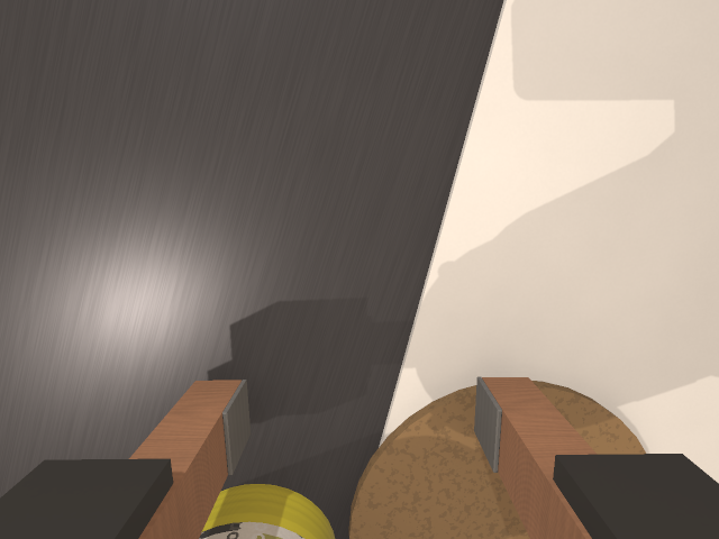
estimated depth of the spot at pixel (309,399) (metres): 0.120
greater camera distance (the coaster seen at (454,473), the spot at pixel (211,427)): coaster seen at (454,473)
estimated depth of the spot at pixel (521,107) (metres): 0.106
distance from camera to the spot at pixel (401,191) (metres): 0.110
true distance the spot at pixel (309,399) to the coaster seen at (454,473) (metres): 0.050
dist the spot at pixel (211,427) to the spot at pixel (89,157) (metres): 0.077
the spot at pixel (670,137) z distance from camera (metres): 0.110
